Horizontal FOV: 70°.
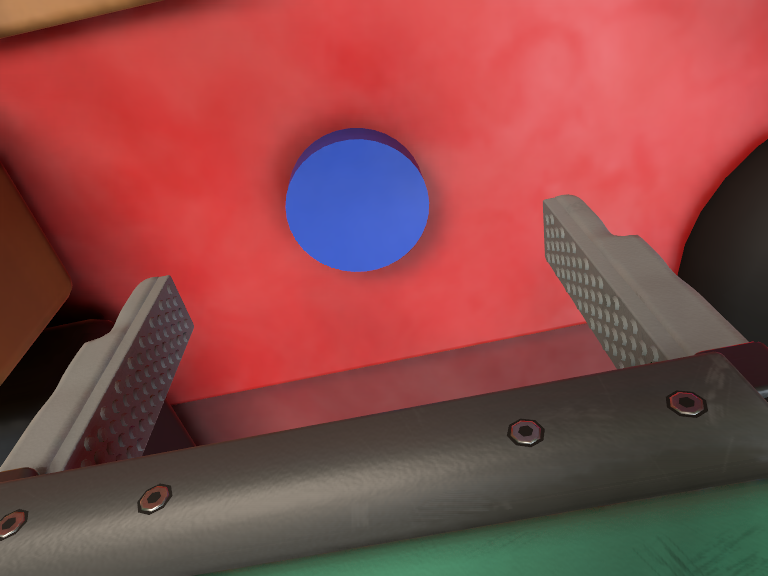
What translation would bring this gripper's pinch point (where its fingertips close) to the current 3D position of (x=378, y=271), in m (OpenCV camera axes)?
(0.005, 0.000, 0.072)

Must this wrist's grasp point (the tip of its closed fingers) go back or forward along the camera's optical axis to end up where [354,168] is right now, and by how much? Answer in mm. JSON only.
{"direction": "forward", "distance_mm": 32}

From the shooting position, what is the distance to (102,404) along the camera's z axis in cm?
11.7

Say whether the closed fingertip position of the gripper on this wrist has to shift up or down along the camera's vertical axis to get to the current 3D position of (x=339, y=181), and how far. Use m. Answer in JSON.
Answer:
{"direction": "up", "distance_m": 0.032}

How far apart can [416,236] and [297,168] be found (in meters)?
0.052

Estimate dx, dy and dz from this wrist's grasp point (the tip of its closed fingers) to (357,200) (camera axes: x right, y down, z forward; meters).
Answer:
(-0.003, -0.026, 0.038)

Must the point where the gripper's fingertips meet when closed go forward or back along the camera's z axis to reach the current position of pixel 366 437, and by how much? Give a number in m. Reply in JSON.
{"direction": "back", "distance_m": 0.089}

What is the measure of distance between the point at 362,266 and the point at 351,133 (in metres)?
0.052

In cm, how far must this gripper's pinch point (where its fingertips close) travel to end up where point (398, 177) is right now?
5.0

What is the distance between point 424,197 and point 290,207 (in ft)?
0.165

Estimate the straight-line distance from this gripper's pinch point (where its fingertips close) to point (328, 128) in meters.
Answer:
0.066

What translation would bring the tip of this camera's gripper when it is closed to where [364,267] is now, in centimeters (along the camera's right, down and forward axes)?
(-0.1, -0.1, 5.4)

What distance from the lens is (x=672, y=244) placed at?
9.42 inches

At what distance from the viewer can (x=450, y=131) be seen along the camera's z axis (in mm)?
206

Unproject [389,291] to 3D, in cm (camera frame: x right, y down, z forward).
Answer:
(0.2, 0.2, 24.2)

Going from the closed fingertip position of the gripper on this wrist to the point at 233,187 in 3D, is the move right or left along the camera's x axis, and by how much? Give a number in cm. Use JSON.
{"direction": "left", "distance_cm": 5.1}

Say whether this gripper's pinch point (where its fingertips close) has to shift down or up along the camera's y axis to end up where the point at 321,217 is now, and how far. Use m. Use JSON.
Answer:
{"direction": "up", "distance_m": 0.020}

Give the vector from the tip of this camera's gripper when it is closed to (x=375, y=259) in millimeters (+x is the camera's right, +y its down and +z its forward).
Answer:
(4, -5, 52)

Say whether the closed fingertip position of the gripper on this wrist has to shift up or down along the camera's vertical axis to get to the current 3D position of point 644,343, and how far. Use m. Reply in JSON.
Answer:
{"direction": "down", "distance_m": 0.017}

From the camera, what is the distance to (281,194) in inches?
8.44
